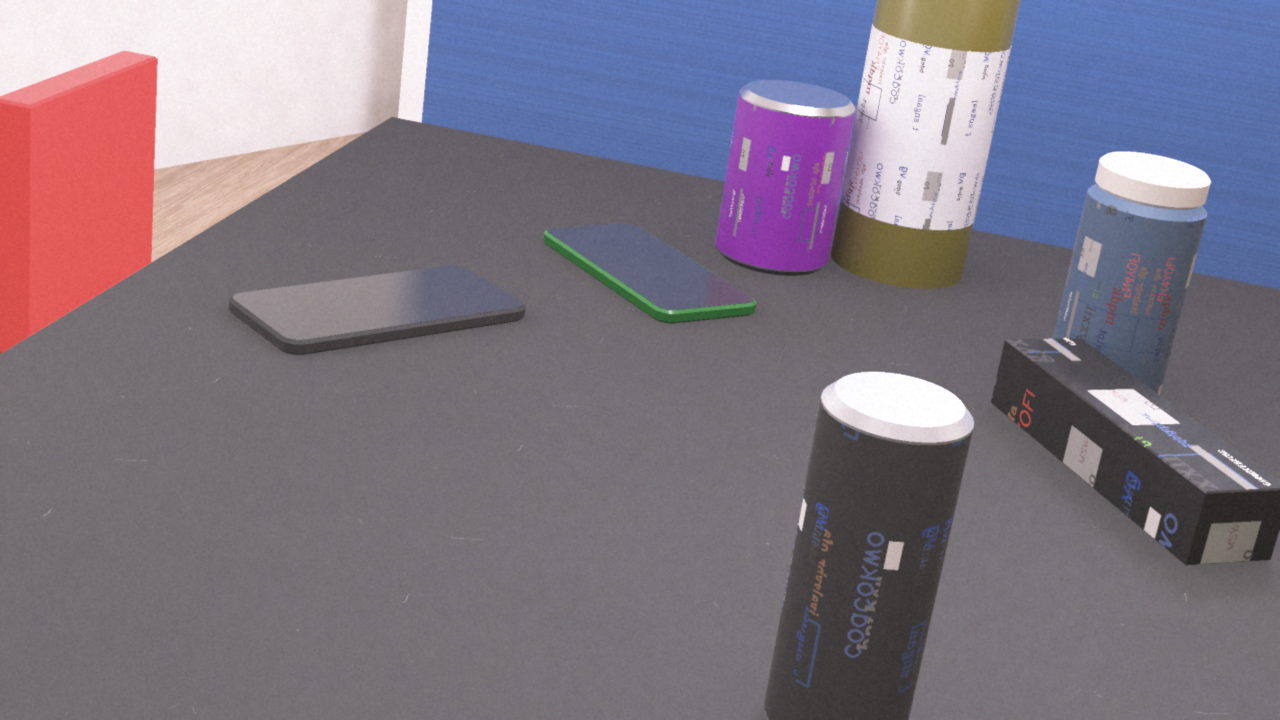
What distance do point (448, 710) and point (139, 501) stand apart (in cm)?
19.3

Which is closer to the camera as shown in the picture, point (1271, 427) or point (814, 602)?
point (814, 602)

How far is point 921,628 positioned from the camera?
2.071 feet

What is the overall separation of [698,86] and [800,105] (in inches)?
12.68

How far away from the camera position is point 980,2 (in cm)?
108.4

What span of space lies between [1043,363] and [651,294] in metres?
0.236

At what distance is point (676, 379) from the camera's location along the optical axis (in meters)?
0.958

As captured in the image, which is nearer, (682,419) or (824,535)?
(824,535)

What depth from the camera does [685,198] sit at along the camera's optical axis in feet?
4.161

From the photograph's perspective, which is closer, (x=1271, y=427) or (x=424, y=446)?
(x=424, y=446)

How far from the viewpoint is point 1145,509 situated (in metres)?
0.858

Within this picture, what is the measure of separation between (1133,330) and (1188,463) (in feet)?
0.487

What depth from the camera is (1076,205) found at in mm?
1376

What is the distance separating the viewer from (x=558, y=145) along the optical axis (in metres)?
1.456

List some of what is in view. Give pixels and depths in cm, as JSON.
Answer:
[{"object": "box", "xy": [1140, 451], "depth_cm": 86.1}, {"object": "jar", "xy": [1134, 261], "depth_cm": 96.4}]

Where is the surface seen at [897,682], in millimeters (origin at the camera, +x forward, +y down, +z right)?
(634, 114, 91)

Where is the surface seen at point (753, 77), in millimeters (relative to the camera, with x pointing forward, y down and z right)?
(1400, -220, 89)

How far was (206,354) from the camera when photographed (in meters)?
0.906
